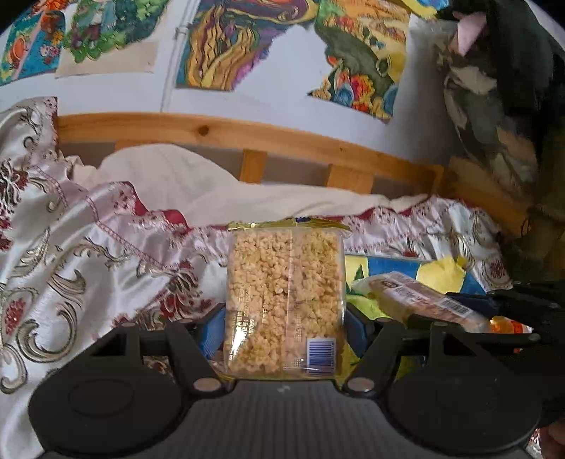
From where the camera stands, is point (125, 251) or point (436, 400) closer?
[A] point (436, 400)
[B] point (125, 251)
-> [A]
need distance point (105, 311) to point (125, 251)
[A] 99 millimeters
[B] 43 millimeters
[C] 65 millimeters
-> [A]
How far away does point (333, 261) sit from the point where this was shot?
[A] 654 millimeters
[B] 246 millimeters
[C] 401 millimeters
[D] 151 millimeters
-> [D]
